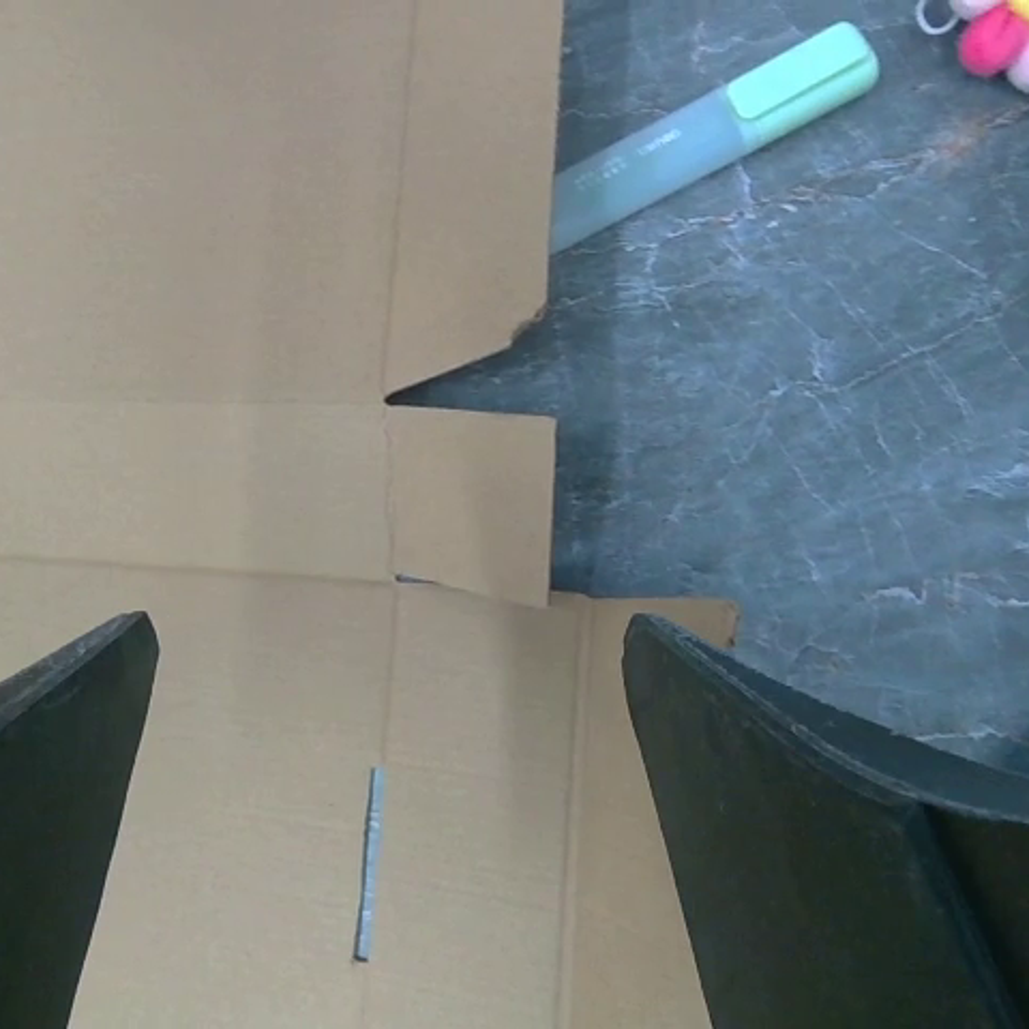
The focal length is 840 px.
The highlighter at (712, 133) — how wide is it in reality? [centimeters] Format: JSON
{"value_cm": 2}

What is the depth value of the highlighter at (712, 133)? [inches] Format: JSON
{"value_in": 10}

